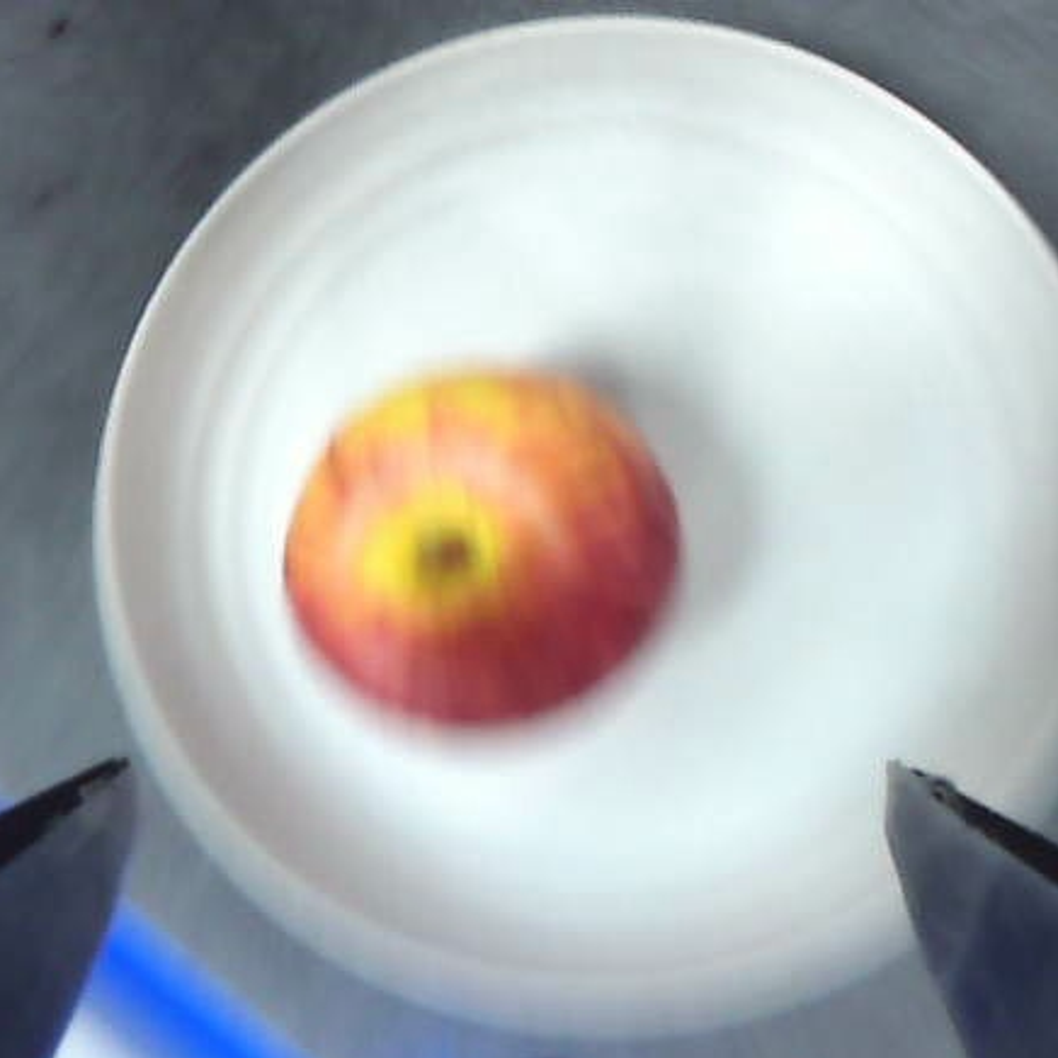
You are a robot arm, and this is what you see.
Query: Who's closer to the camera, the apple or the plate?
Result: The apple.
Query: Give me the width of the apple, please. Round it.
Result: 6 centimetres.
